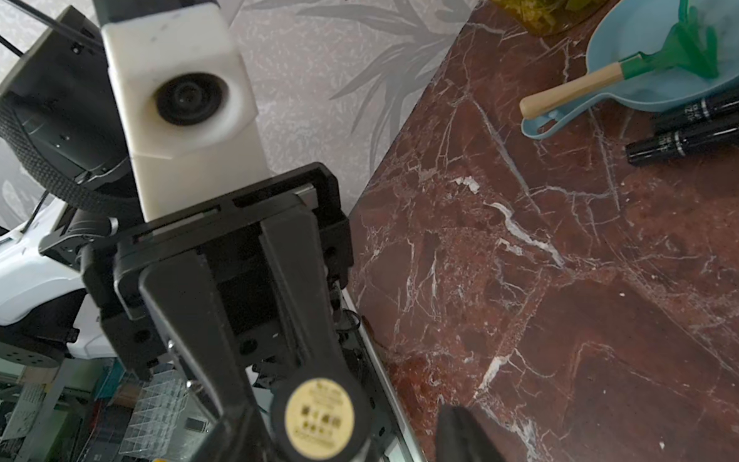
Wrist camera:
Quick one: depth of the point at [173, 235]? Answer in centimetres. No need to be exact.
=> I'd estimate 15 cm.
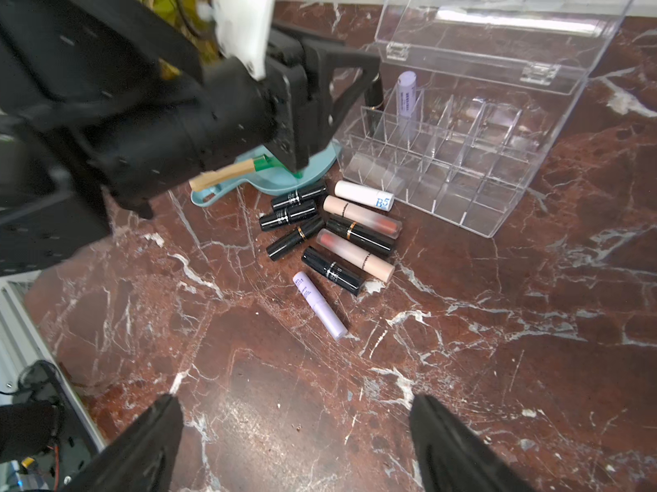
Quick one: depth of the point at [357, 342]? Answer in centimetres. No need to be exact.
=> I'd estimate 30 cm.
